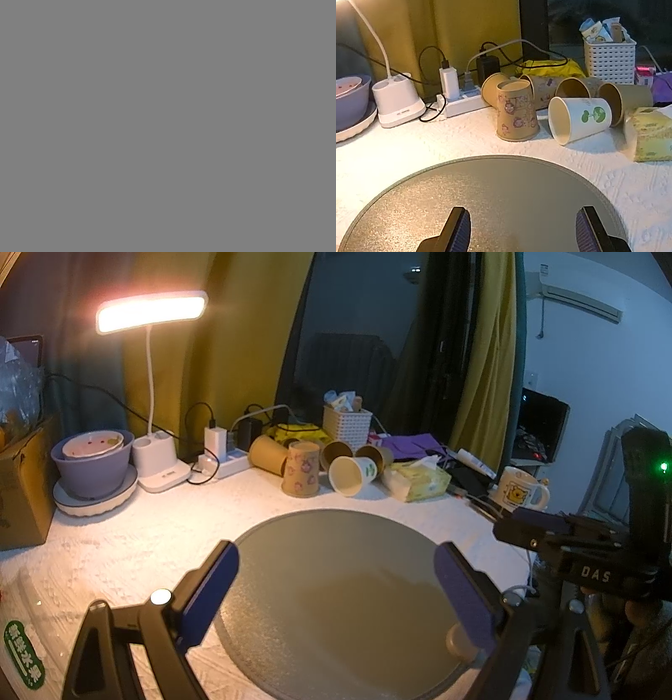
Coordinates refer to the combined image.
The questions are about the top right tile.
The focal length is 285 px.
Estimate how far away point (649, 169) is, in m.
0.356
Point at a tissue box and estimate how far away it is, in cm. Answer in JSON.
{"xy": [669, 133], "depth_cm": 34.8}
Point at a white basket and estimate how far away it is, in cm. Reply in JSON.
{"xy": [609, 59], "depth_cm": 53.2}
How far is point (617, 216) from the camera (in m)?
0.291
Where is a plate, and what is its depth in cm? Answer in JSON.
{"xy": [342, 136], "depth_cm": 47.1}
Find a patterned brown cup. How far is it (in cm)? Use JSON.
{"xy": [516, 111], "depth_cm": 43.6}
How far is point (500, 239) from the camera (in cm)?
28.0
